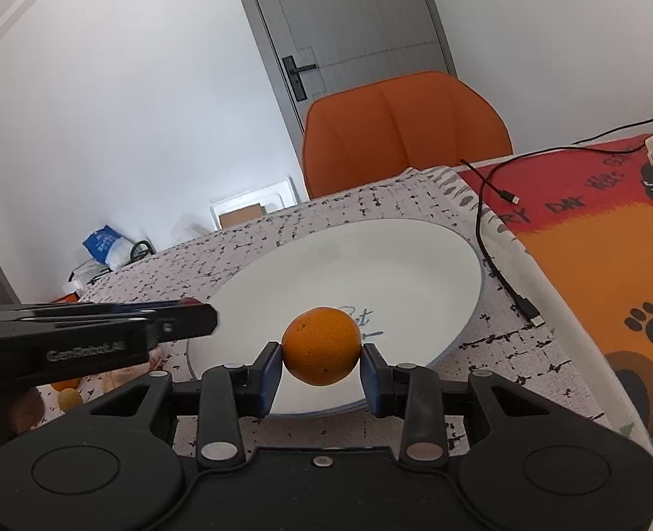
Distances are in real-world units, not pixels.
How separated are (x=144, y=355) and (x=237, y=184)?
1763 millimetres

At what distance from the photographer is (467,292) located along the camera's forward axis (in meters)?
0.197

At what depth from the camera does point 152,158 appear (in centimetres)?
171.4

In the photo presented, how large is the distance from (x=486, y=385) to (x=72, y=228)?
251.6 cm

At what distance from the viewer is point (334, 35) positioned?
1.420 meters

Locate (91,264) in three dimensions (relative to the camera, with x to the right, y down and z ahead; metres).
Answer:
(-1.494, -0.008, 1.860)

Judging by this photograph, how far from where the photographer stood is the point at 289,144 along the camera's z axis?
1683mm

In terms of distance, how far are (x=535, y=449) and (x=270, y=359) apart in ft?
0.287

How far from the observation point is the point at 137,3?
4.184 feet

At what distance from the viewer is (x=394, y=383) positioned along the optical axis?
98mm

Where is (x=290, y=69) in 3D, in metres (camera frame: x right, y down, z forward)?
(-0.171, -0.948, 1.501)

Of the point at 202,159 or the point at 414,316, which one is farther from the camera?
the point at 202,159

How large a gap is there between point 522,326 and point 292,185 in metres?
1.667

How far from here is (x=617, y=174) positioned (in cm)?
33.2

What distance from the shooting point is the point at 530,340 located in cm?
18.3

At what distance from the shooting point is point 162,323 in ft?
0.512

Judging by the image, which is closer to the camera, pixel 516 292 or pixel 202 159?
pixel 516 292

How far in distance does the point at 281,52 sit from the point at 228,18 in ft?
1.127

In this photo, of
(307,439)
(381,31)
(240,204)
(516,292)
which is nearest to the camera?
(307,439)

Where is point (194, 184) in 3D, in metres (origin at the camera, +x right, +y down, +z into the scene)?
(-0.723, -0.442, 1.786)

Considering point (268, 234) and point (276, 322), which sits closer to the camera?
point (276, 322)

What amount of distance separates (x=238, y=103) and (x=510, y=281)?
1.689 metres

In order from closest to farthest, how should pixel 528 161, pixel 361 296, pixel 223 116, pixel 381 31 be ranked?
pixel 361 296, pixel 528 161, pixel 381 31, pixel 223 116
